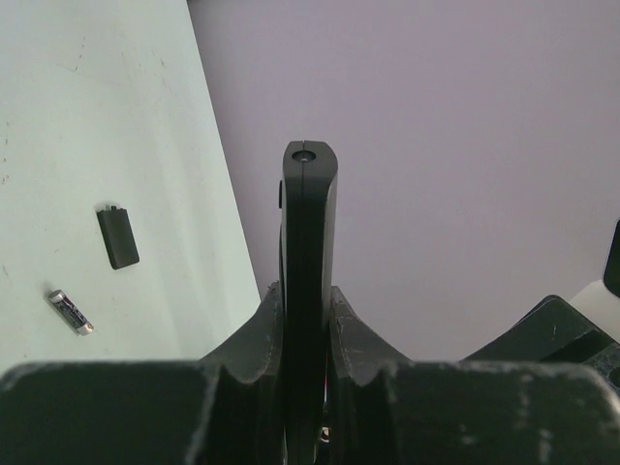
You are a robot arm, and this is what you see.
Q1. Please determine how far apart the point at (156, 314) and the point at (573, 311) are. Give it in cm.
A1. 37.3 cm

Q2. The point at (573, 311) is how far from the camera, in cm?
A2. 17.2 cm

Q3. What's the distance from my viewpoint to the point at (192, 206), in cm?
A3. 54.1 cm

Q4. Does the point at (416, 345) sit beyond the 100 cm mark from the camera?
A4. no

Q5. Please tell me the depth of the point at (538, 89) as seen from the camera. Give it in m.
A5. 0.698 m

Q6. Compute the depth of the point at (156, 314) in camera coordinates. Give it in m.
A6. 0.404 m

